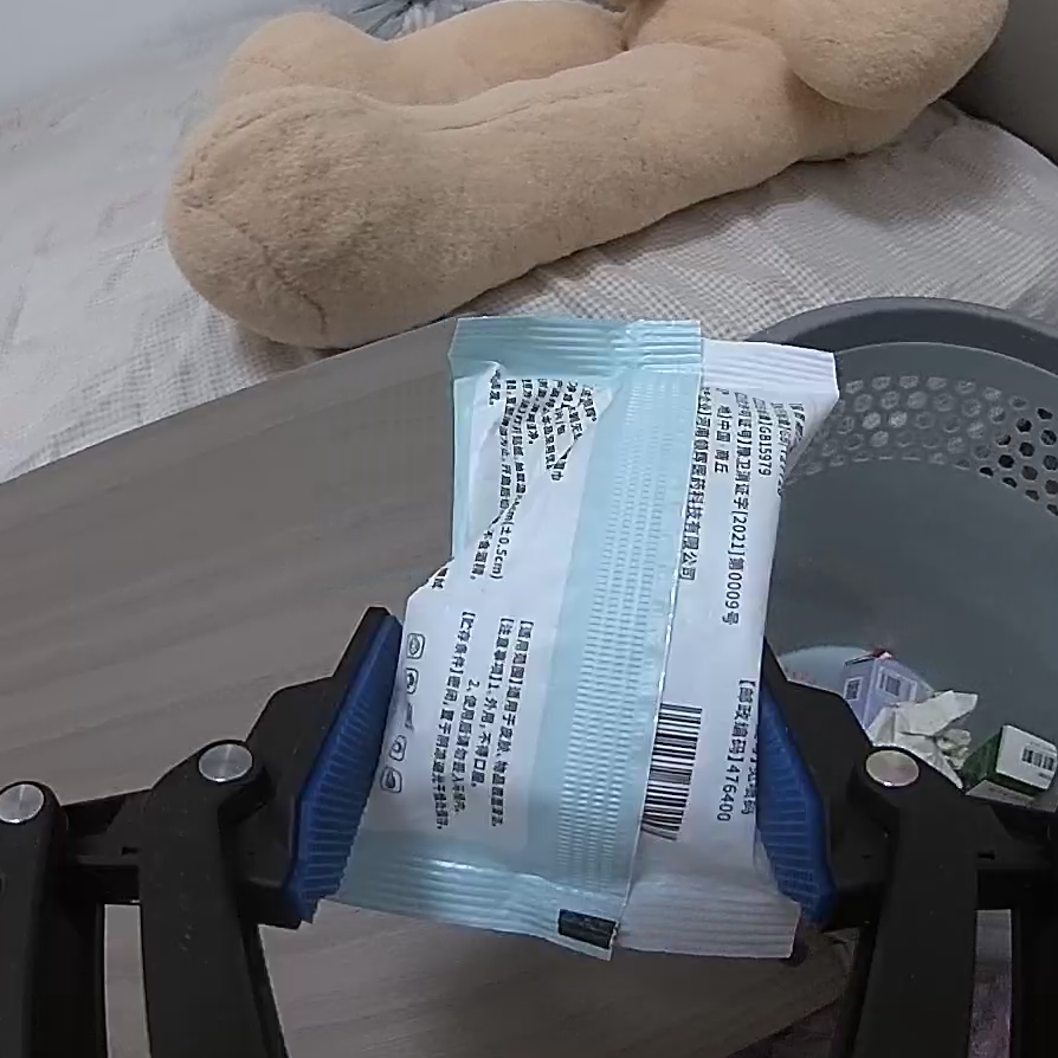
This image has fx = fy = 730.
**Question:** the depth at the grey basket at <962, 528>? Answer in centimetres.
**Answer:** 34.8

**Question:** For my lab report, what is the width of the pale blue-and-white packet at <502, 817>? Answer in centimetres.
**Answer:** 3.8

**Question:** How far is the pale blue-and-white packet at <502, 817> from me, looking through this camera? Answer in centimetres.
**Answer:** 9.1

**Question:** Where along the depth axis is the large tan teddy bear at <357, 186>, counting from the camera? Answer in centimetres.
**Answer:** 37.4

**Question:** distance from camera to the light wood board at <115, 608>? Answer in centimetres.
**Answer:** 23.7

